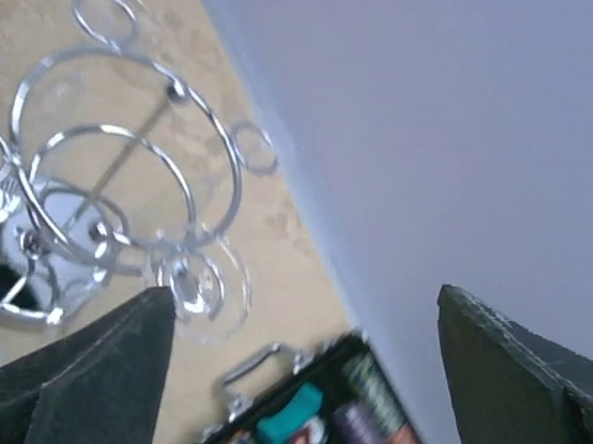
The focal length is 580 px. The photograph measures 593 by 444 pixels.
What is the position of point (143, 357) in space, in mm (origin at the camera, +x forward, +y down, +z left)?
(120, 28, 32)

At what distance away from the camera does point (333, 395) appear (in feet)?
2.136

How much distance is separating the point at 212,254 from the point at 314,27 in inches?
12.23

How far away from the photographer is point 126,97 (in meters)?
0.661

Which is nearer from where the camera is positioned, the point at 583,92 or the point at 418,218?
the point at 583,92

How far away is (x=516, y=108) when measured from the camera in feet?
1.866

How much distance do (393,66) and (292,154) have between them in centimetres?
19.2

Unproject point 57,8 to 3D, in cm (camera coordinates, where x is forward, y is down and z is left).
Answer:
(65.1, -24.0, 26.8)

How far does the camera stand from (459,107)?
610 millimetres

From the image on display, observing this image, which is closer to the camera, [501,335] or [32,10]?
[501,335]

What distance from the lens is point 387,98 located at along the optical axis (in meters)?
0.668

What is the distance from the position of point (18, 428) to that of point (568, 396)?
0.071m

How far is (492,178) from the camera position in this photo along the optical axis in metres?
0.601

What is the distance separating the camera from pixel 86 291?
1.745ft

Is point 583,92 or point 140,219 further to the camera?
point 140,219

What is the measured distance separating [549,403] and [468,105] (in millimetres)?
564

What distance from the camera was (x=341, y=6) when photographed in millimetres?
685
